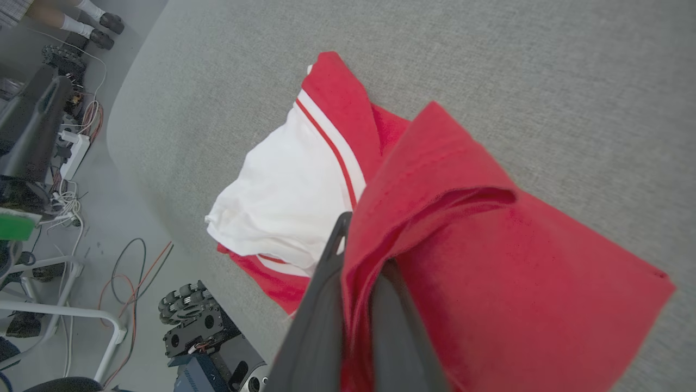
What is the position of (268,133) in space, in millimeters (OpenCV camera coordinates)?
(-69, -55, 237)

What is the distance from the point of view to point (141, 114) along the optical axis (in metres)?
0.374

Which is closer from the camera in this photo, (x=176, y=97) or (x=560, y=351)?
(x=560, y=351)

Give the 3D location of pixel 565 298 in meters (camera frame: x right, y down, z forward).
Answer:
(0.107, 0.050, 0.126)

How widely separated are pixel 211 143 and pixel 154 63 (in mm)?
225

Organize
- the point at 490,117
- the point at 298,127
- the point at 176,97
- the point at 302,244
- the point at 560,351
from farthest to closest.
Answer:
the point at 176,97, the point at 298,127, the point at 302,244, the point at 490,117, the point at 560,351

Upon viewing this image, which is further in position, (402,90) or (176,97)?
(176,97)

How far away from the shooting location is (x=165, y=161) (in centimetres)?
32.4

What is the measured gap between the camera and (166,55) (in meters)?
0.369

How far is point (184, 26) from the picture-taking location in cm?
36.1

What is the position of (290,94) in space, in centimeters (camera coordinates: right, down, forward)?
(-4.9, -8.9, 23.4)

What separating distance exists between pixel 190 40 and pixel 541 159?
1.353 feet

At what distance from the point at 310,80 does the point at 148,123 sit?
0.286 m

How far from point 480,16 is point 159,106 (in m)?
0.382

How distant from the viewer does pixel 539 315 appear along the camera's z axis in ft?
0.422

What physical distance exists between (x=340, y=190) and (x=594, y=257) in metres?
0.138

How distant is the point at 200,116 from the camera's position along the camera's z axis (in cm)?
29.5

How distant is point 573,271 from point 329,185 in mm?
142

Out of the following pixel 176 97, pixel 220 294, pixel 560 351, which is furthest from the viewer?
pixel 176 97

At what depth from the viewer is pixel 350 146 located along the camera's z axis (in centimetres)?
18.2

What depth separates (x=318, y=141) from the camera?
0.193 metres

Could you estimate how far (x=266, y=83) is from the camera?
0.824ft

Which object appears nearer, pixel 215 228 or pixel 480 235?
pixel 480 235
